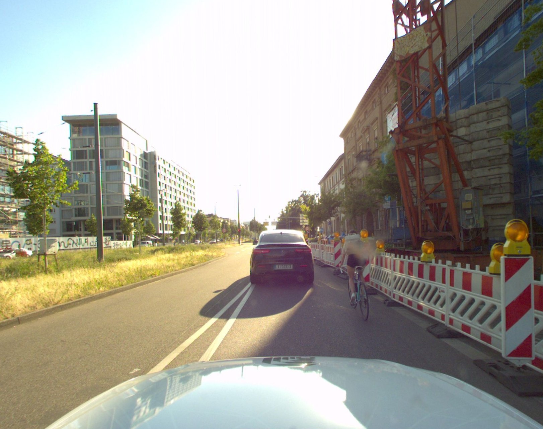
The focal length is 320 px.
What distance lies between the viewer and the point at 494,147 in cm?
921

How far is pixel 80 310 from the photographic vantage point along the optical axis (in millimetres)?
6956

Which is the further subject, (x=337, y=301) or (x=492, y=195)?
(x=492, y=195)

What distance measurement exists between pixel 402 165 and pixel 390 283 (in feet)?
11.6

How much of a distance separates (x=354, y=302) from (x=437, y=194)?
16.4 ft

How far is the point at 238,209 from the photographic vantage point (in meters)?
68.0

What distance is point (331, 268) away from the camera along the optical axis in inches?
580

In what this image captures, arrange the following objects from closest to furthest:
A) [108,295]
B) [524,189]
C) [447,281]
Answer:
[447,281] → [108,295] → [524,189]

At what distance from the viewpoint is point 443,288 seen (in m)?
4.89

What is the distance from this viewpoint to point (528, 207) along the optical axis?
12.3 metres

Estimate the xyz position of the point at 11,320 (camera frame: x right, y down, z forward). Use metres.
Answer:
(-4.55, 1.85, 5.80)

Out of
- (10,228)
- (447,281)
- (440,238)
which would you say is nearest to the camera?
(447,281)

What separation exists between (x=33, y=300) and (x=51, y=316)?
101 centimetres

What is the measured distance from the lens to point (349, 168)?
42770 millimetres

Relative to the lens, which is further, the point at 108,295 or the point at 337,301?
the point at 108,295

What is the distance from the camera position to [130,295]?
8.68 m

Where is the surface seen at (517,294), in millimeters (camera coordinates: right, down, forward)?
(2533, 820, 3203)

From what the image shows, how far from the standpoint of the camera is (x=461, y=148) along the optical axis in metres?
10.1

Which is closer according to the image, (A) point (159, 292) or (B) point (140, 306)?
(B) point (140, 306)

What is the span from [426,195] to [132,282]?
9.35m

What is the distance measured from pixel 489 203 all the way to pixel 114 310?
1043 centimetres

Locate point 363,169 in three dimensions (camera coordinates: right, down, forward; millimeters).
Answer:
(9815, -4711, 34400)

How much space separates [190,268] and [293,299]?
8.83 m
